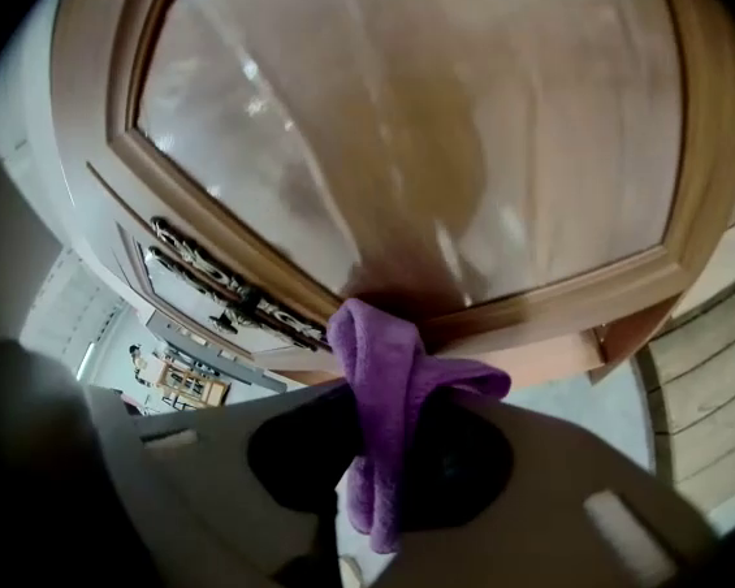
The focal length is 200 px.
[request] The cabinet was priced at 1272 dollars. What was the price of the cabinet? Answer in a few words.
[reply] 1272 dollars
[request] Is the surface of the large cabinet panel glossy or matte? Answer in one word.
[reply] Glossy
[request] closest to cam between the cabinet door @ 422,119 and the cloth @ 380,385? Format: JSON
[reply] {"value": "cabinet door"}
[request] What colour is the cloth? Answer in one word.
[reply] Purple
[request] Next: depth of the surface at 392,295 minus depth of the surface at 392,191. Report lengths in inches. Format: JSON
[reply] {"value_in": 1.8}
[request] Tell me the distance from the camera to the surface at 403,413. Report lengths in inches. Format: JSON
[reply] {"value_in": 3.1}
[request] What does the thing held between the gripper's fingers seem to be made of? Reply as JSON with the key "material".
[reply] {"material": "fabric"}
